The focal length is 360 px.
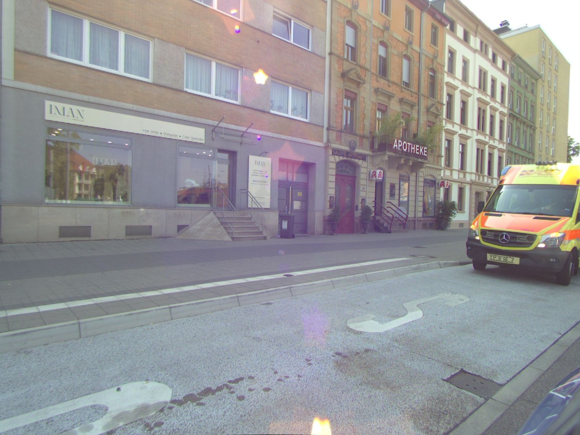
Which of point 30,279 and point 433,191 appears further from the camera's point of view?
point 433,191

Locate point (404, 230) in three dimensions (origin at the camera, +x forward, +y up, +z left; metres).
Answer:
(21.60, -0.72, -6.74)

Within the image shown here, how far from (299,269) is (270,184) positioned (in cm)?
955

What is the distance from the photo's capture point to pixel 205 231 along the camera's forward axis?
13352mm

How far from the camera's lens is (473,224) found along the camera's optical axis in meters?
9.35

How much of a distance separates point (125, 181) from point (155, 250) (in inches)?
207

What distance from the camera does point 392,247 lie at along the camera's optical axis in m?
13.4

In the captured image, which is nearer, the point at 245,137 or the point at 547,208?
the point at 547,208

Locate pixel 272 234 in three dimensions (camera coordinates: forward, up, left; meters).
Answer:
(15.94, -0.73, 0.79)

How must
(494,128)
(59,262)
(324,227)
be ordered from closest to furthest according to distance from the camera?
(59,262), (324,227), (494,128)

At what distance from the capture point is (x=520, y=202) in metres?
9.90

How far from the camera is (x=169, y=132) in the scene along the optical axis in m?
13.1

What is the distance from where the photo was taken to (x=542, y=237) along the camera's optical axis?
7634mm

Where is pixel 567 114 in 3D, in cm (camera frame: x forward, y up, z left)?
(5168, 1379, -3831)

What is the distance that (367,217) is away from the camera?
67.6 feet

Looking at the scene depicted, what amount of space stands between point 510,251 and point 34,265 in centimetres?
994

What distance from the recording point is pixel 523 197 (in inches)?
385

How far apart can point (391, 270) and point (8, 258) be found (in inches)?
327

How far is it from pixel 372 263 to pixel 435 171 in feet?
68.8

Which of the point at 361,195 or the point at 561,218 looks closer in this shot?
the point at 561,218

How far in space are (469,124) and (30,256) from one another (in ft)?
104

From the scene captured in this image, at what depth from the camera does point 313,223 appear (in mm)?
18701

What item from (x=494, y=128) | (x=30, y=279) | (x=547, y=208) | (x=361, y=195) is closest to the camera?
(x=30, y=279)
